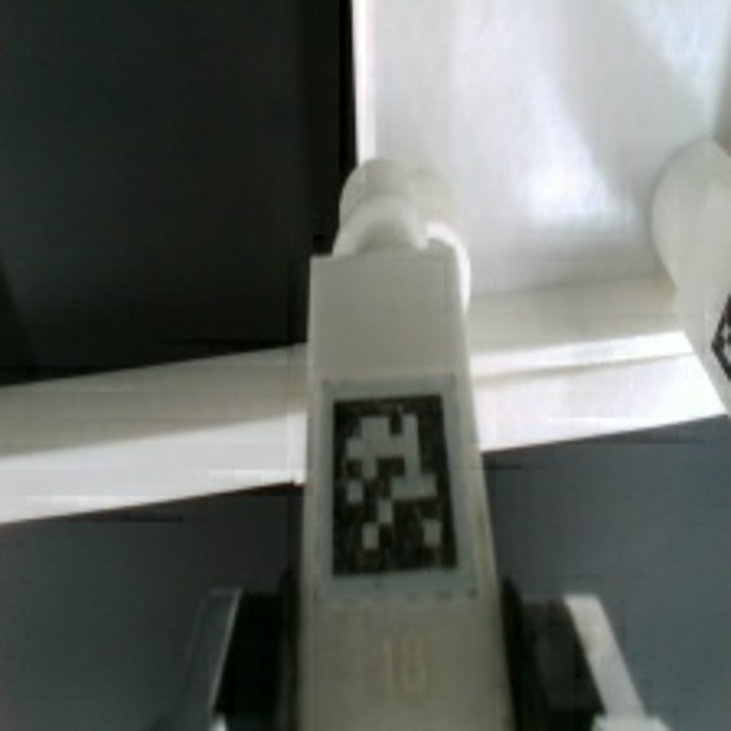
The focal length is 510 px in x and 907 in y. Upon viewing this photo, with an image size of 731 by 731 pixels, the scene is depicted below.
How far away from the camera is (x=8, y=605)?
28.5 centimetres

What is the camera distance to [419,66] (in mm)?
197

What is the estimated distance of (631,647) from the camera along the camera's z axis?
0.321 meters

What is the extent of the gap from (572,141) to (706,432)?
0.423 feet

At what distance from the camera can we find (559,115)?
207mm

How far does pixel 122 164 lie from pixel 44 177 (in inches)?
1.25

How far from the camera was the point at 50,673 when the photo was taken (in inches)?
12.03

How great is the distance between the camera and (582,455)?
0.881ft

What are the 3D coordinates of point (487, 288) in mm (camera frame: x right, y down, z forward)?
(52, -18, 231)

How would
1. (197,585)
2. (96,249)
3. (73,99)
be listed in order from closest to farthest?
(73,99), (96,249), (197,585)

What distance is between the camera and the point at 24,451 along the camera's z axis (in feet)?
0.708

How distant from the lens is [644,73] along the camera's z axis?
20.3cm

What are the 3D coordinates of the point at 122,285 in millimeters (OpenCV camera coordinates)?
(-108, -18, 224)

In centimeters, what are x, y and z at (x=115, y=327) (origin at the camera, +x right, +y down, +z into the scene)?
(-11.4, -0.8, 23.1)

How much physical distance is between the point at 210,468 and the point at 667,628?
0.276m

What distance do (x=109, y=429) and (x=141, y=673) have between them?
0.129 meters

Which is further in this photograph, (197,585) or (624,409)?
(197,585)

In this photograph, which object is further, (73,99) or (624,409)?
(624,409)

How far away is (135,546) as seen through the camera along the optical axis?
275mm

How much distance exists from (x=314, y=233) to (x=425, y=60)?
6.1 cm

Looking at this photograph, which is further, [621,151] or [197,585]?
[197,585]

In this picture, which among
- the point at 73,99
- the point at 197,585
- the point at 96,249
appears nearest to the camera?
the point at 73,99

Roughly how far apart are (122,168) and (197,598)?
5.69 inches
